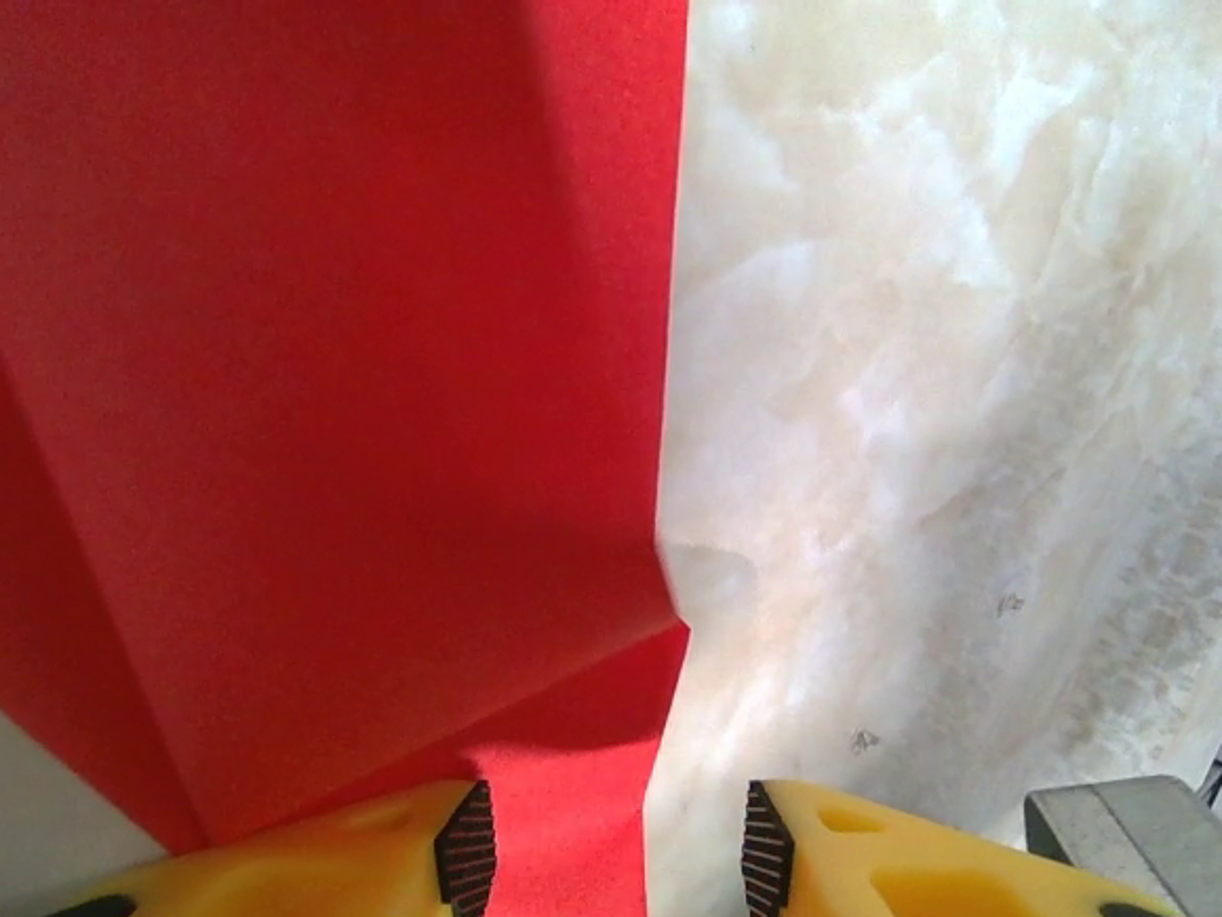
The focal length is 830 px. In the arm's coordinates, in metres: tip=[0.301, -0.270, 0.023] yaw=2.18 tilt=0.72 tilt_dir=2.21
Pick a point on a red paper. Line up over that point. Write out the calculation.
Red paper: pixel (312, 279)
Spot straight below the gripper: (570, 779)
Error right in the picture ≈ -0.021 m
Error up in the picture ≈ 0.060 m
Picture right, in the arm's axes = (cos(yaw), sin(yaw)) = (cos(2.18), sin(2.18)) = (-0.572, 0.820)
Picture up, in the arm's axes = (-sin(yaw), cos(yaw)) = (-0.820, -0.572)
Move = error right · picture right + error up · picture up = -0.021 · (-0.572, 0.820) + 0.060 · (-0.820, -0.572) = (-0.037, -0.052) m
Target = tip + move = (0.301, -0.270) + (-0.037, -0.052) = (0.264, -0.322) m
Length of the move = √((-0.037)² + (-0.052)²) = 0.064 m
Lined up already (within 0.02 m)? 0.064 ≥ 0.02, so no
